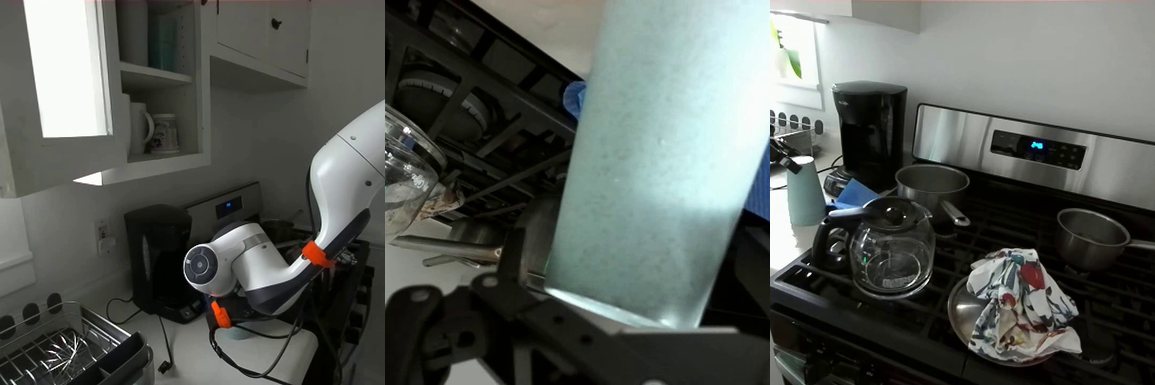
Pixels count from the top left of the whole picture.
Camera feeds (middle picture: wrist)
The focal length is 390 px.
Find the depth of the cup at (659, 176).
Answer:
roughly 12.9 centimeters
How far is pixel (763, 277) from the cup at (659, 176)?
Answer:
roughly 5.5 centimeters
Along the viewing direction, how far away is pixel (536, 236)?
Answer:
roughly 38.7 centimeters
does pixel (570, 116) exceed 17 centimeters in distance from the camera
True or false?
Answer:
true
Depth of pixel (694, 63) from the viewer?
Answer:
roughly 12.5 centimeters
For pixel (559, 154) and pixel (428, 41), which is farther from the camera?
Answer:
pixel (559, 154)
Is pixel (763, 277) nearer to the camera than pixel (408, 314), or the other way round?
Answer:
pixel (408, 314)
